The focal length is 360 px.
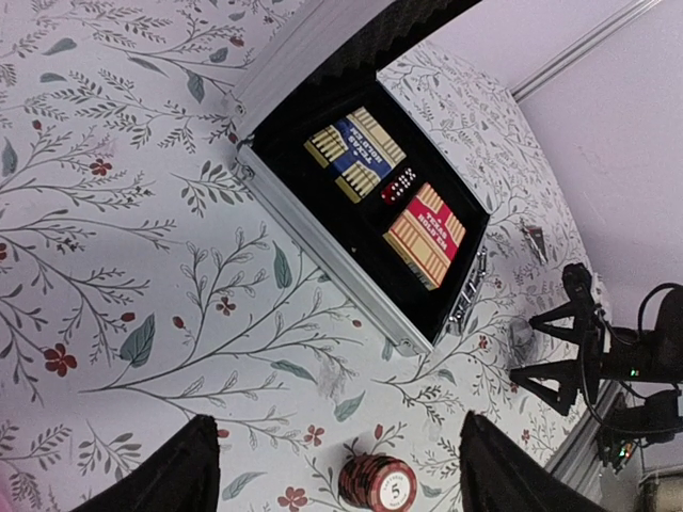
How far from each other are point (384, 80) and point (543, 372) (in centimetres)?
39.5

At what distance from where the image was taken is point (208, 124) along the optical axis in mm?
265

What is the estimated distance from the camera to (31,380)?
0.139 m

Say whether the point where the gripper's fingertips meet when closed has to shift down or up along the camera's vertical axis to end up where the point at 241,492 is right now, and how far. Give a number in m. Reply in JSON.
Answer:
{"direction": "down", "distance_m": 0.092}

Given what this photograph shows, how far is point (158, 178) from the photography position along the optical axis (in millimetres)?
226

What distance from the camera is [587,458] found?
40.7 cm

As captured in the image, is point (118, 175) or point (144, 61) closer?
point (118, 175)

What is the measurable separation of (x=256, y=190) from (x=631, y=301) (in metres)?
0.822

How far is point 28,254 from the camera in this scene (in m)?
0.161

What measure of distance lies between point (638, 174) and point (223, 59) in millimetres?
827

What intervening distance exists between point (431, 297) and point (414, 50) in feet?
1.480

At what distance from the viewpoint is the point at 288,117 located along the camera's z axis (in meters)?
0.260

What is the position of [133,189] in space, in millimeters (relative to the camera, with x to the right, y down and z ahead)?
(-136, -41, 214)

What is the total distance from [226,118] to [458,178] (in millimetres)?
249

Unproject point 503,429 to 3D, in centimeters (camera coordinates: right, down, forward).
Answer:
(17.2, 18.5, 32.2)

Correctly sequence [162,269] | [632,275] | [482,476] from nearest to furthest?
1. [482,476]
2. [162,269]
3. [632,275]

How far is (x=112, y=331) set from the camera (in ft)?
0.581

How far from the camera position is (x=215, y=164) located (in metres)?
0.256

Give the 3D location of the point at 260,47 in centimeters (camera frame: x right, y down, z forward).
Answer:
(-8.1, -21.3, 33.4)

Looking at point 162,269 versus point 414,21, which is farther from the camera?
point 414,21

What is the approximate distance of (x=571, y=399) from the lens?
0.945 feet

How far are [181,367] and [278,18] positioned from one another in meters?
0.391

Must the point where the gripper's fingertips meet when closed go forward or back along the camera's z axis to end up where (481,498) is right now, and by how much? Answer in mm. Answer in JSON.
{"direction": "back", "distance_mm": 18}

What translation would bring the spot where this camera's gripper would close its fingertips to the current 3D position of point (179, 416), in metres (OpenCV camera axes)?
(-0.091, 0.043, 0.087)

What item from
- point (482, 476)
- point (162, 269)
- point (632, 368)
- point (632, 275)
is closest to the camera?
point (482, 476)

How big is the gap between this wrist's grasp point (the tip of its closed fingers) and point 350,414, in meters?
0.161

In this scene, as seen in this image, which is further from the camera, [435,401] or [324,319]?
[435,401]
